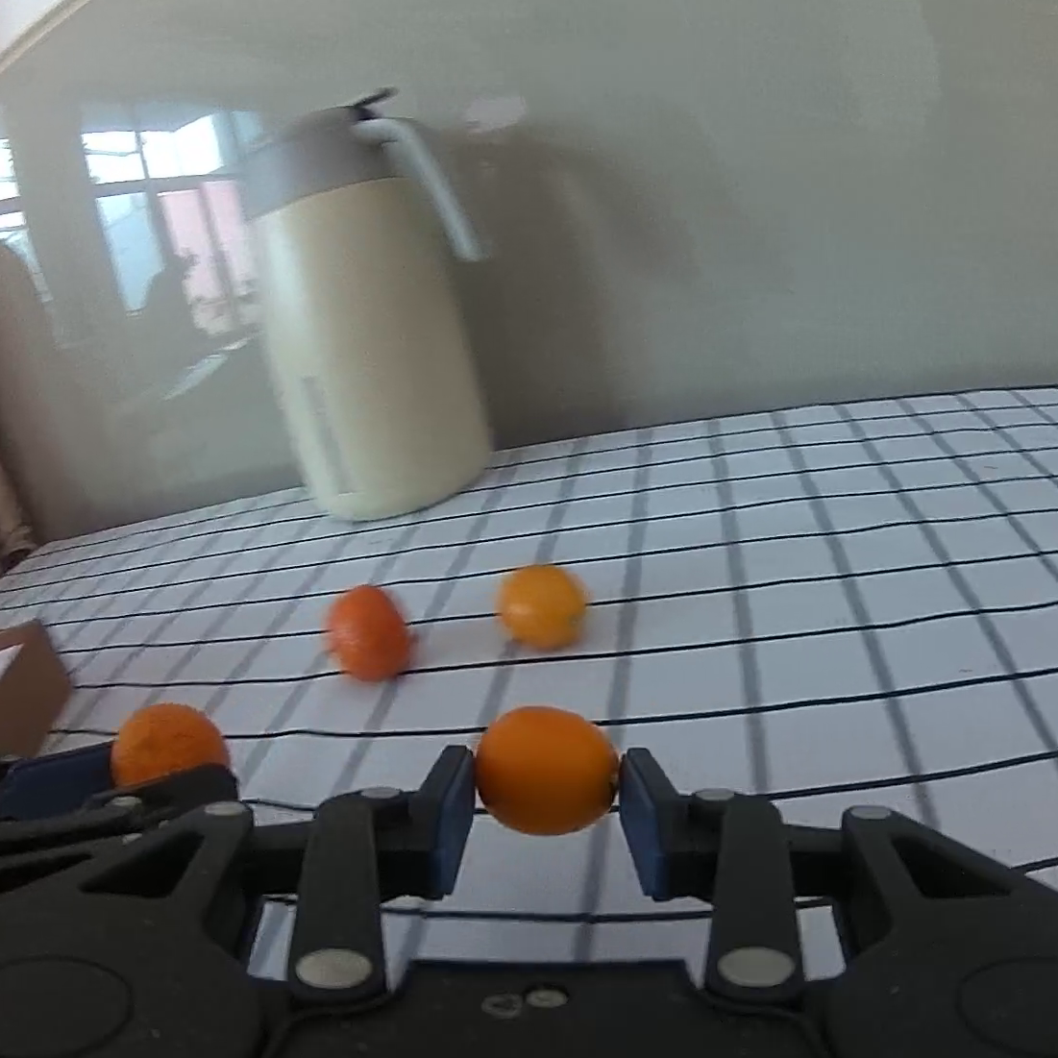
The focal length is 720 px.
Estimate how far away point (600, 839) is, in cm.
20.0
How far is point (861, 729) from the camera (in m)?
0.211
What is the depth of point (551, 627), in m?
0.277
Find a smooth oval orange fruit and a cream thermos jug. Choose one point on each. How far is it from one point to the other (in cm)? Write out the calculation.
Smooth oval orange fruit: at (546, 768), depth ≈ 13.6 cm
Cream thermos jug: at (370, 360), depth ≈ 41.6 cm
Offset in the image plane ≈ 20.7 cm
Depth offset = 41.6 − 13.6 = 28.0 cm
Distance = √(offset in the image plane² + depth offset²) = √(20.7² + 28.0²) = 34.8 cm
